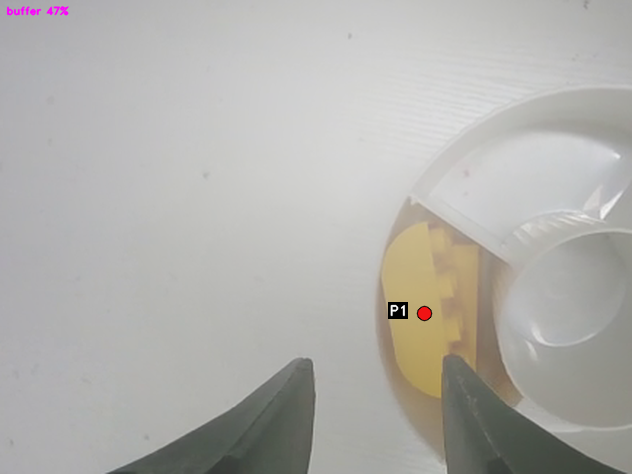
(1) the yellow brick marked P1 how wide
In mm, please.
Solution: 36 mm
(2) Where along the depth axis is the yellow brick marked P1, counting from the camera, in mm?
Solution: 202 mm
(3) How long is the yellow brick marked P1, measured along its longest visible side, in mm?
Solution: 61 mm
